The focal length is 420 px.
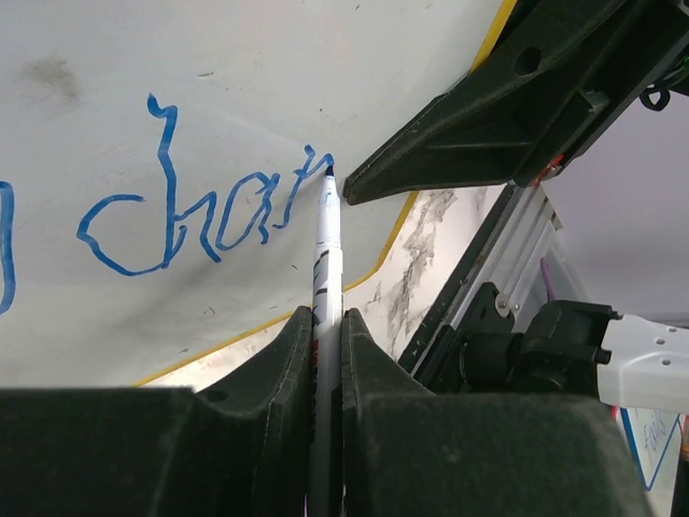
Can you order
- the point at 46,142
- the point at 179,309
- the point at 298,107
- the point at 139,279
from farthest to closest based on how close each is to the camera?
the point at 179,309, the point at 139,279, the point at 298,107, the point at 46,142

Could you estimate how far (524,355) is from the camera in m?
0.359

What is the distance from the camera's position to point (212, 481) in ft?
0.150

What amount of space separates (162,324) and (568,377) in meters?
0.312

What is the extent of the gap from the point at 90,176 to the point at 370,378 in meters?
0.085

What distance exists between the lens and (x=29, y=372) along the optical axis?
0.162 m

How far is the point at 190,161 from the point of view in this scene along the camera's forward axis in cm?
11.9

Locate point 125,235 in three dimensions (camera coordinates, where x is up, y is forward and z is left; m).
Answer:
(0.009, 0.129, 0.069)

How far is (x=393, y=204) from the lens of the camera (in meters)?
0.210

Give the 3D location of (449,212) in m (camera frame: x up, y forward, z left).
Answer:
(0.059, 0.487, -0.118)

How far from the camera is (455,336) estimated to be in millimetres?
453

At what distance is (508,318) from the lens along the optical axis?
0.521 meters

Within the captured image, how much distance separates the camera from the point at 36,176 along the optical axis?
3.84 inches

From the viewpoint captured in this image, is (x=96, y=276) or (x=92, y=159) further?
(x=96, y=276)

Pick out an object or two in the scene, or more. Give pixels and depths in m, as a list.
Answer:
- marker [325, 242]: 0.141 m
- whiteboard [216, 75]: 0.102 m

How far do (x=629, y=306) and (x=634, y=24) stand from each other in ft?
2.139

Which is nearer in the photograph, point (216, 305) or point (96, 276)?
point (96, 276)

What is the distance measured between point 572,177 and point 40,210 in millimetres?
627
